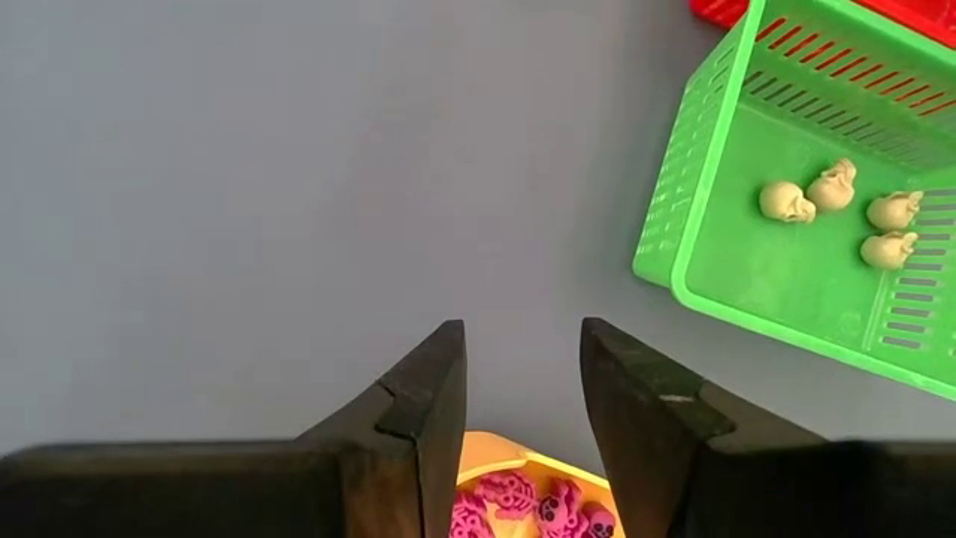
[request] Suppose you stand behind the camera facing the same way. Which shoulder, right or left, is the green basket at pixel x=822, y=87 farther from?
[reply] left
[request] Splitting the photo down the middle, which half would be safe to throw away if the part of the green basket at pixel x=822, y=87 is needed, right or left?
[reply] left
